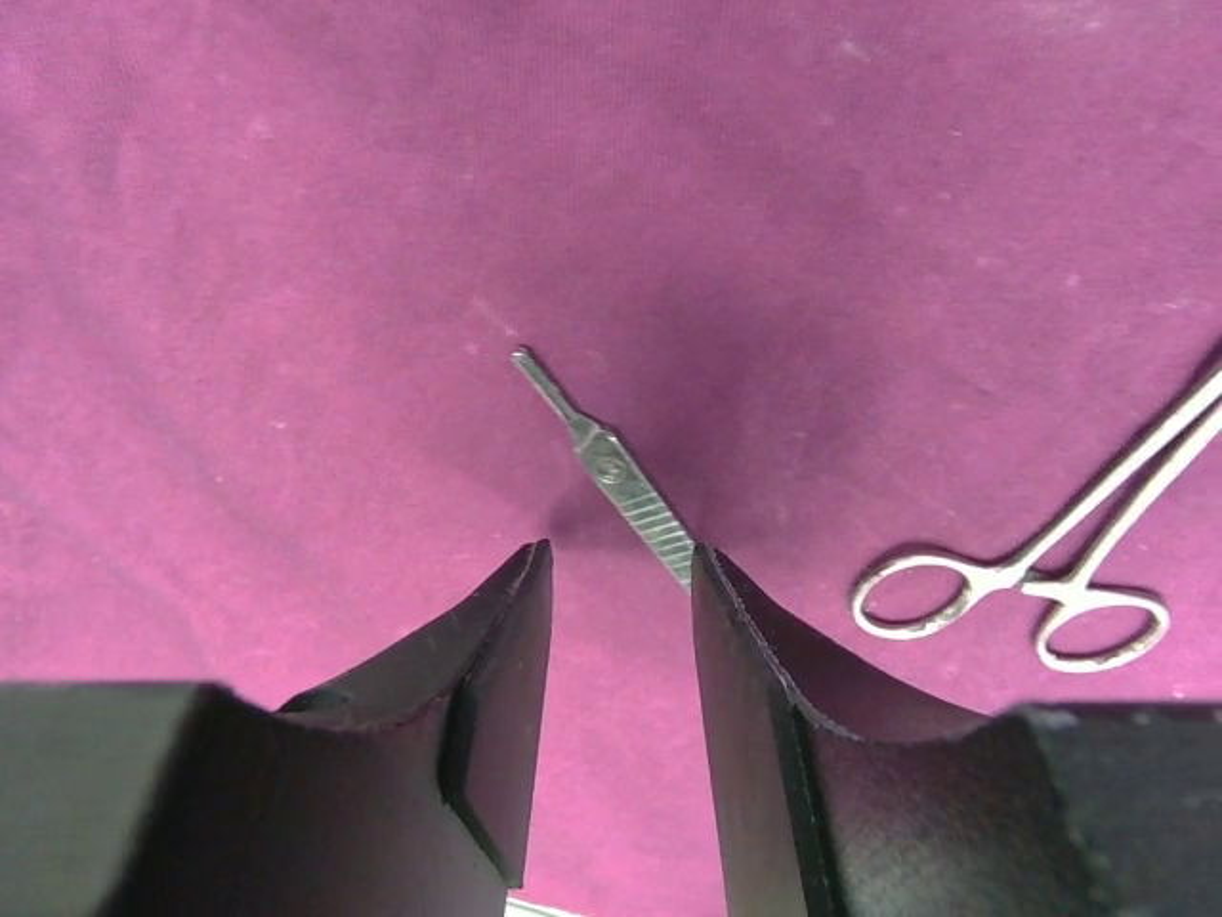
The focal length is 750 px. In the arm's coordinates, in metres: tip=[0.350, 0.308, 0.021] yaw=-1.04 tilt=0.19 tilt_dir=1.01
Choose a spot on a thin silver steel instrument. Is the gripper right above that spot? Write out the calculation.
Thin silver steel instrument: pixel (604, 457)
Going straight down, the gripper lands at: (622, 537)
Error right in the picture ≈ -0.003 m
Error up in the picture ≈ 0.021 m
Picture right, in the arm's axes = (cos(yaw), sin(yaw)) = (cos(-1.04), sin(-1.04)) = (0.506, -0.862)
Picture up, in the arm's axes = (-sin(yaw), cos(yaw)) = (0.862, 0.506)
Move = error right * picture right + error up * picture up = -0.003 * (0.506, -0.862) + 0.021 * (0.862, 0.506) = (0.017, 0.013) m
New position = tip + move = (0.350, 0.308) + (0.017, 0.013) = (0.367, 0.321) m
Distance to move = sqrt(0.017^2 + 0.013^2) = 0.021 m
Lined up (within 0.02 m)? 0.021 >= 0.02, so no
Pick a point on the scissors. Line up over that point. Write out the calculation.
Scissors: pixel (1190, 421)
Going straight down, the gripper lands at: (622, 537)
Error right in the picture ≈ 0.092 m
Error up in the picture ≈ 0.039 m
Picture right, in the arm's axes = (cos(yaw), sin(yaw)) = (cos(-1.04), sin(-1.04)) = (0.506, -0.862)
Picture up, in the arm's axes = (-sin(yaw), cos(yaw)) = (0.862, 0.506)
Move = error right * picture right + error up * picture up = 0.092 * (0.506, -0.862) + 0.039 * (0.862, 0.506) = (0.080, -0.060) m
New position = tip + move = (0.350, 0.308) + (0.080, -0.060) = (0.430, 0.248) m
Distance to move = sqrt(0.080^2 + (-0.060)^2) = 0.100 m
Lined up before the move (within 0.02 m)? 0.100 >= 0.02, so no
